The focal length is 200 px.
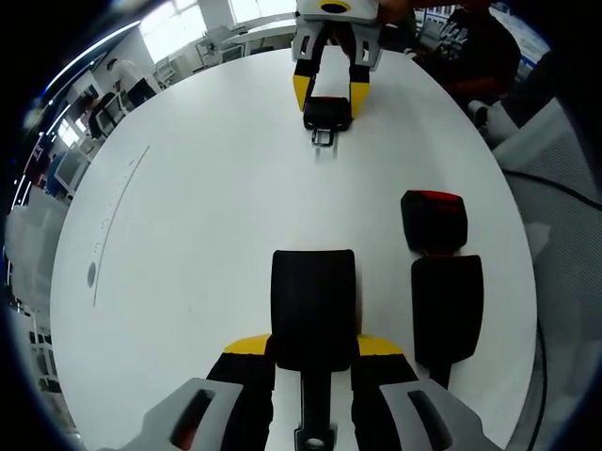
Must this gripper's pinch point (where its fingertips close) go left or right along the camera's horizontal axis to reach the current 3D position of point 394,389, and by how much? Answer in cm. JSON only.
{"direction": "right", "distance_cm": 2.5}

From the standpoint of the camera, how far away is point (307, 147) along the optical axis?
18.7cm

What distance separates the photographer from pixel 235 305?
13.7 cm

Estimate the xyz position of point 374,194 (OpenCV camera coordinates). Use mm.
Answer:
(54, -39, 160)

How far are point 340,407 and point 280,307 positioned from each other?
0.089m

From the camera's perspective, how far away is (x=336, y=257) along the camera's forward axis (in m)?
0.110

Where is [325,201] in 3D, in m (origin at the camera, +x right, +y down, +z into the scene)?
(0.012, -0.032, 0.162)

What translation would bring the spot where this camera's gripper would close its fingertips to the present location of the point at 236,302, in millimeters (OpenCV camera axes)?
(-60, -12, 22)

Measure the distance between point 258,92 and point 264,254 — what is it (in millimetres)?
278

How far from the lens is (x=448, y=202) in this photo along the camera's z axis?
11.9 cm

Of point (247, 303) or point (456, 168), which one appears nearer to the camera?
point (247, 303)

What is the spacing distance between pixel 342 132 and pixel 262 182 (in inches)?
4.10

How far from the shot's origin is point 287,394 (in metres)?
0.110

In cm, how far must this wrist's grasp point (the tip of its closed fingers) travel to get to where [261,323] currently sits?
4.2

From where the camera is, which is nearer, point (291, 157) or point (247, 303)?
point (247, 303)

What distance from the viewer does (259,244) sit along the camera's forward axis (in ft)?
0.501

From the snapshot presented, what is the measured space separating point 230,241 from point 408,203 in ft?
0.470

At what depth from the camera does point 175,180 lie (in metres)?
0.193

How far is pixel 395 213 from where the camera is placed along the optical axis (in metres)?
0.152

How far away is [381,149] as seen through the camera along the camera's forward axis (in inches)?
7.04

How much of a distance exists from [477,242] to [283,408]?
0.212 metres

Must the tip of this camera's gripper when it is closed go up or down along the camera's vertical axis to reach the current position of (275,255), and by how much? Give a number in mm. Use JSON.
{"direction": "up", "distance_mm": 50}

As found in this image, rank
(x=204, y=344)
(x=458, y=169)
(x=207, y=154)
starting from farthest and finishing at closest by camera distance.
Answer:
(x=207, y=154) → (x=458, y=169) → (x=204, y=344)

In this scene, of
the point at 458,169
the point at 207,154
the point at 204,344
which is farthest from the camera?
the point at 207,154

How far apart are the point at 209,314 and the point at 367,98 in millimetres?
315

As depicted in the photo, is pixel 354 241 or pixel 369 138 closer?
pixel 354 241

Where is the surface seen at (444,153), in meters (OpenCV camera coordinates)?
(0.152, -0.100, 0.174)
